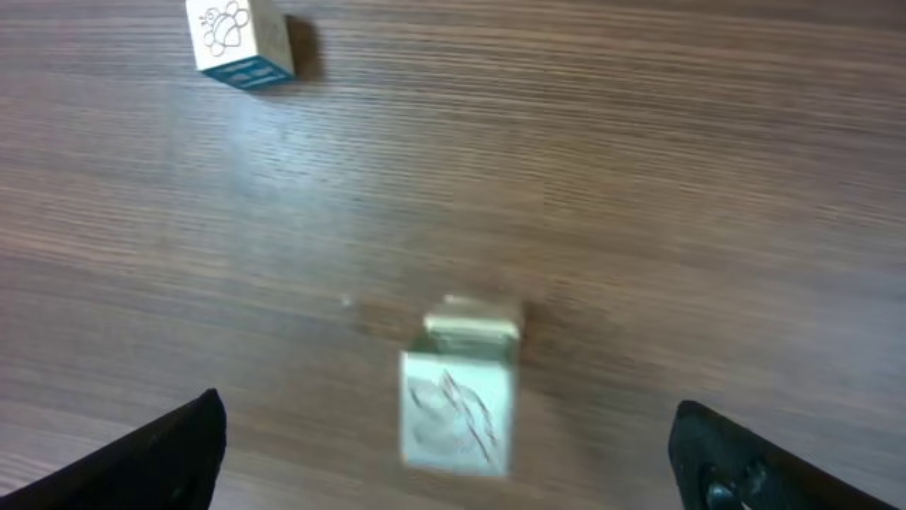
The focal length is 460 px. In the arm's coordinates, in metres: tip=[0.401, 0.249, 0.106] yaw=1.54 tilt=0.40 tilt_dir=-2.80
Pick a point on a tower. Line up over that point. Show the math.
Tower: at (453, 404)
Going straight down, the gripper lands at: (463, 381)
Offset right in the picture ~ -0.003 m
Offset up in the picture ~ -0.006 m
Picture right, in the arm's axes = (cos(yaw), sin(yaw)) = (cos(1.54), sin(1.54)) = (0.031, 1.000)
Picture up, in the arm's axes = (-sin(yaw), cos(yaw)) = (-1.000, 0.031)
Move = offset right * picture right + offset up * picture up = -0.003 * (0.031, 1.000) + (-0.006) * (-1.000, 0.031) = (0.006, -0.003) m
New position = tip + move = (0.401, 0.249) + (0.006, -0.003) = (0.407, 0.246) m
Length of the move = sqrt(0.006**2 + (-0.003)**2) = 0.007 m
Lined up already (within 0.02 m)? 0.007 < 0.02, so yes
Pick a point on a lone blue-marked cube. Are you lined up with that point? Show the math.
Lone blue-marked cube: at (242, 41)
Going straight down, the gripper lands at: (463, 381)
Offset right in the picture ~ -0.101 m
Offset up in the picture ~ 0.117 m
Picture right, in the arm's axes = (cos(yaw), sin(yaw)) = (cos(1.54), sin(1.54)) = (0.031, 1.000)
Picture up, in the arm's axes = (-sin(yaw), cos(yaw)) = (-1.000, 0.031)
Move = offset right * picture right + offset up * picture up = -0.101 * (0.031, 1.000) + 0.117 * (-1.000, 0.031) = (-0.120, -0.097) m
New position = tip + move = (0.401, 0.249) + (-0.120, -0.097) = (0.281, 0.152) m
Length of the move = sqrt((-0.120)**2 + (-0.097)**2) = 0.154 m
Lined up (within 0.02 m)? 0.154 >= 0.02, so no
